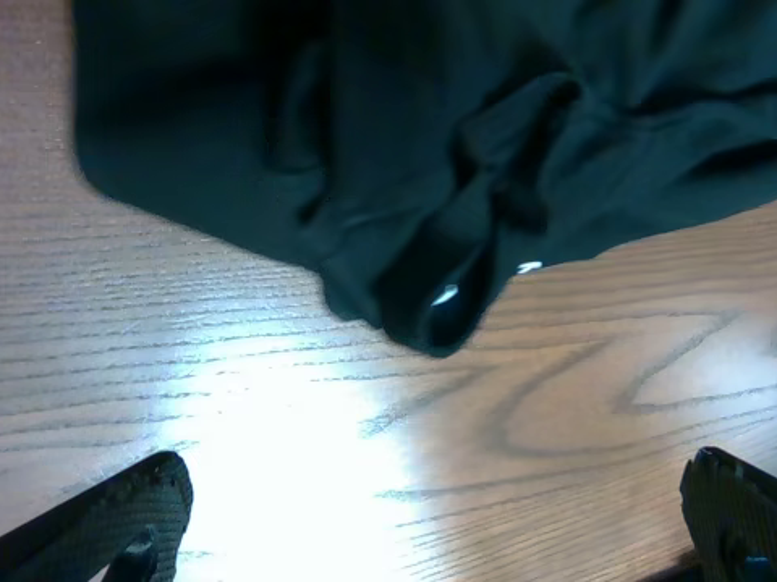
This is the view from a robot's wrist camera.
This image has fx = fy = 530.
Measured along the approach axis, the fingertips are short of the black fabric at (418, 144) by 17 cm.
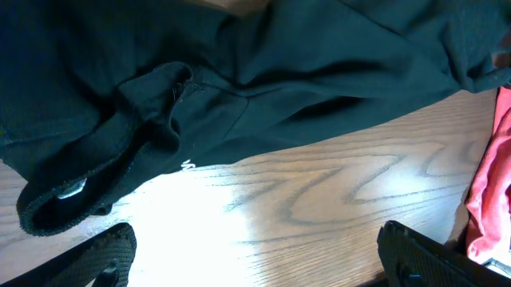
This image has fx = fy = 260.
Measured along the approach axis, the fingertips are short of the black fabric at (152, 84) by 11 cm.
